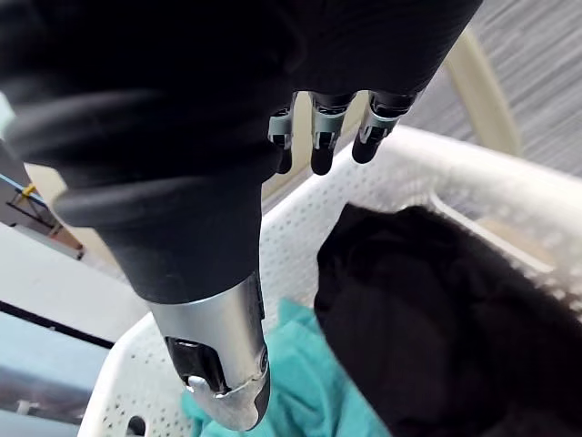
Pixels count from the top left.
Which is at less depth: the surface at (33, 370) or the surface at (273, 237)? The surface at (273, 237).
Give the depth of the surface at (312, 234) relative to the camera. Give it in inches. 10.6in.
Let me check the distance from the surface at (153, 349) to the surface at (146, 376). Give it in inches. 1.0in.
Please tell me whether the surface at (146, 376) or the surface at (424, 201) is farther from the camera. The surface at (146, 376).
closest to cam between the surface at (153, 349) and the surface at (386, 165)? The surface at (386, 165).
